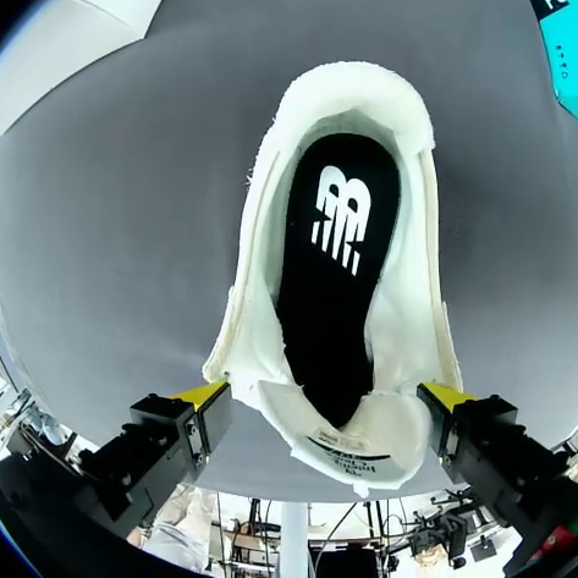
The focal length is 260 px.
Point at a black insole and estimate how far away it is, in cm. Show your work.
Pixel: (337, 273)
Edges: (281, 270), (377, 285)
Size in the image = √((377 - 281)² + (285 - 270)²) = 97 px
True size ≈ 5.6 cm
Distance from the camera = focal length × true size / size in the image = 260 × 5.6 / 97 = 15.0 cm
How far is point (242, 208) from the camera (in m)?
0.17
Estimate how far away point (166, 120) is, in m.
0.13
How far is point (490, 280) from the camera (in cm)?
19.7
